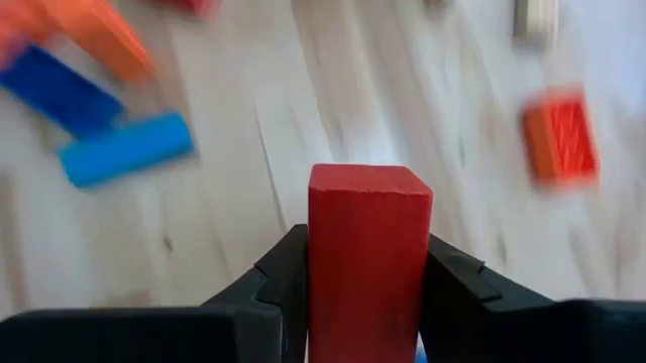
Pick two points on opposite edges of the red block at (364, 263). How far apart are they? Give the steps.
Actual size ≈ 2.9 cm
Edges: (308, 263), (424, 265)
Size in the image = sqrt((424 - 308)^2 + (265 - 263)^2) = 116 px
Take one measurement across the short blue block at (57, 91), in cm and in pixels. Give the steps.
Actual size ≈ 7.2 cm
Edges: (15, 63), (109, 127)
Size in the image = sqrt((109 - 15)^2 + (127 - 63)^2) = 114 px
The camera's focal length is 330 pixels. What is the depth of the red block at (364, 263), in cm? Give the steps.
Depth = focal length * actual size / size in the image = 330 * 2.9 / 116 = 8.2 cm
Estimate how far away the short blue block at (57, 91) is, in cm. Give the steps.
Depth = focal length * actual size / size in the image = 330 * 7.2 / 114 = 20.8 cm
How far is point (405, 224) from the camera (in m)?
0.077
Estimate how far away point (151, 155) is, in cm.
21.0
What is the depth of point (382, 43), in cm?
25.0
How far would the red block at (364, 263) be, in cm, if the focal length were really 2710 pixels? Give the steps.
Depth = focal length * actual size / size in the image = 2710 * 2.9 / 116 = 67.8 cm
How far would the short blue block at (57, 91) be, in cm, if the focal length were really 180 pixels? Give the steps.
Depth = focal length * actual size / size in the image = 180 * 7.2 / 114 = 11.4 cm
